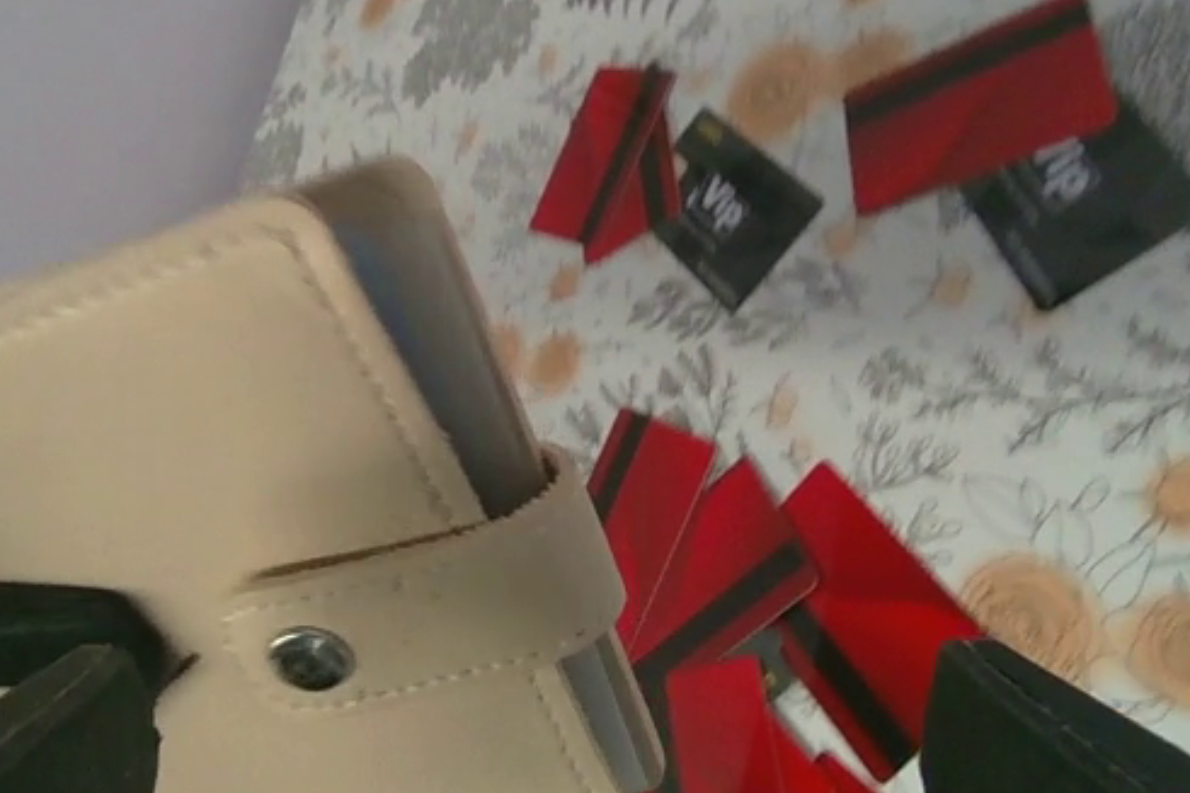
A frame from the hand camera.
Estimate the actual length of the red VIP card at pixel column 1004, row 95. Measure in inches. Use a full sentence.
From one end to the other, the red VIP card at pixel column 1004, row 95 is roughly 3.3 in.
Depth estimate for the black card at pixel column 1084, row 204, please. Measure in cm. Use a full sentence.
Seen from the camera, the black card at pixel column 1084, row 204 lies at a depth of 30.5 cm.
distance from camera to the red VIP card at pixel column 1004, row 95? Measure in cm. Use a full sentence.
The distance between the lens and the red VIP card at pixel column 1004, row 95 is 33.6 cm.
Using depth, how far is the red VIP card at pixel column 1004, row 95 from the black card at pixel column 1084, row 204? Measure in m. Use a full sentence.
distance from the red VIP card at pixel column 1004, row 95 to the black card at pixel column 1084, row 204 is roughly 0.051 m
